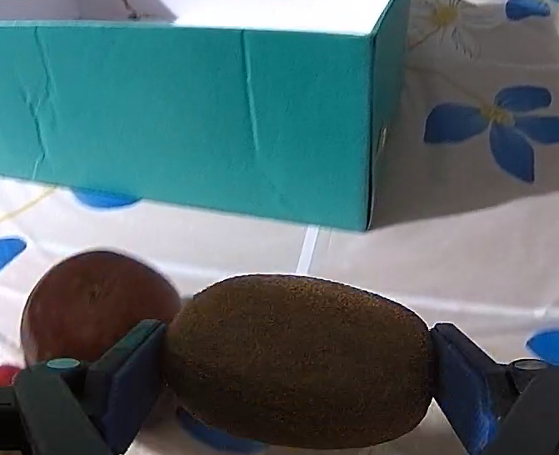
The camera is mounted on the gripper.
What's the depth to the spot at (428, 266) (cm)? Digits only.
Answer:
29.2
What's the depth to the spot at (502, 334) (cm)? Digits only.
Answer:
26.1
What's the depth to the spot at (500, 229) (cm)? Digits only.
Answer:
30.5
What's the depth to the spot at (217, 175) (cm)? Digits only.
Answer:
30.5
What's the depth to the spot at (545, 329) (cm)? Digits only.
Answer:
26.1
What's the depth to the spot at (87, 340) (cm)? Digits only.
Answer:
21.1
